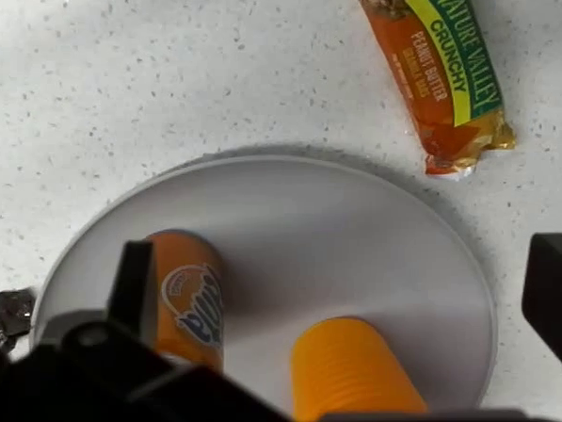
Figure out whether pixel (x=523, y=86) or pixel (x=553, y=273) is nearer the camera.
Between pixel (x=553, y=273) and pixel (x=523, y=86), the lens is nearest to pixel (x=553, y=273).

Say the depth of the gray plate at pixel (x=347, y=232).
The gray plate at pixel (x=347, y=232) sits 38 centimeters from the camera.

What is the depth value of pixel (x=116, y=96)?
From the lens, pixel (x=116, y=96) is about 33 centimeters away.

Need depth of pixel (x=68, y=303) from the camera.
In this image, the depth of pixel (x=68, y=303) is roughly 38 centimeters.

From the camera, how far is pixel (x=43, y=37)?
From where the picture was taken, pixel (x=43, y=37) is about 31 centimeters away.

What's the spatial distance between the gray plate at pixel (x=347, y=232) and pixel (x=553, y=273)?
In the real scene, the gray plate at pixel (x=347, y=232) and pixel (x=553, y=273) are separated by 22 centimeters, point to point.

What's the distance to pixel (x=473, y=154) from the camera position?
The depth of pixel (x=473, y=154) is 34 centimeters.

